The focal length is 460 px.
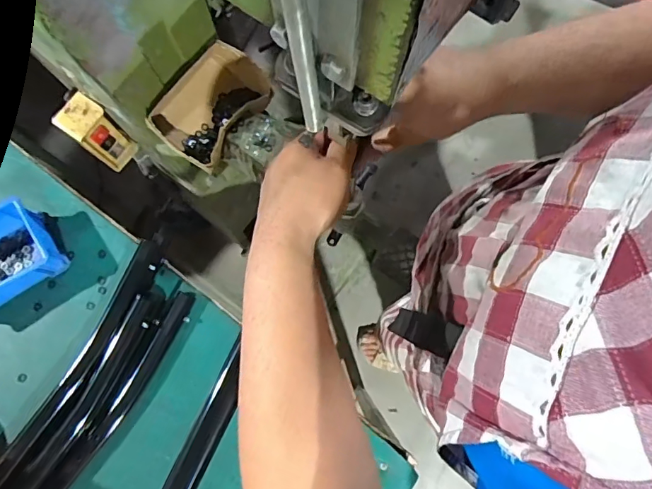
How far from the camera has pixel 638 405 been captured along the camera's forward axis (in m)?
0.165

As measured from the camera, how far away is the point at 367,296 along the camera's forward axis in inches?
54.67

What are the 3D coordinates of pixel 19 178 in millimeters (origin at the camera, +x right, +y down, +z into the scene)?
(-423, -91, 636)

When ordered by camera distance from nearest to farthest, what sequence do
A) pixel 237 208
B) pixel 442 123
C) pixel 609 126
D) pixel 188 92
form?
1. pixel 609 126
2. pixel 442 123
3. pixel 188 92
4. pixel 237 208

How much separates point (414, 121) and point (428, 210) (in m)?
1.020

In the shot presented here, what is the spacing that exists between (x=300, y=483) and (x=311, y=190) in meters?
0.184

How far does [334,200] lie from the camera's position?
0.328m

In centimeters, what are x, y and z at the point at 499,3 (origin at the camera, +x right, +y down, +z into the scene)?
(10.1, -14.0, 26.8)

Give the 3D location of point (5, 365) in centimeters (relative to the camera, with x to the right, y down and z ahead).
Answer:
(-40.6, 15.4, 58.3)

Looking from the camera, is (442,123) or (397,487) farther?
(397,487)

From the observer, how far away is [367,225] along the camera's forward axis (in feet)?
4.288

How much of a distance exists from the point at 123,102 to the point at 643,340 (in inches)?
20.16

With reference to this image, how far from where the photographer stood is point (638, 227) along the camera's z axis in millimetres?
193

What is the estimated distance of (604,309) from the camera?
19.2cm

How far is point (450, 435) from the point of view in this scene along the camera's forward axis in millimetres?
255

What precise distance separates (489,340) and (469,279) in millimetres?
137

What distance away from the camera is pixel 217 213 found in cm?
109.8

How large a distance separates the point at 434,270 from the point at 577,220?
23.0cm

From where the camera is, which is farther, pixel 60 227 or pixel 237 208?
pixel 237 208

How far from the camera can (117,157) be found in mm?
641

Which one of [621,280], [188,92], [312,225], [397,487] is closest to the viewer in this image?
[621,280]

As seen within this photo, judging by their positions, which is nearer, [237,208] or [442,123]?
[442,123]

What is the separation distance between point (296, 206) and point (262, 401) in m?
0.129
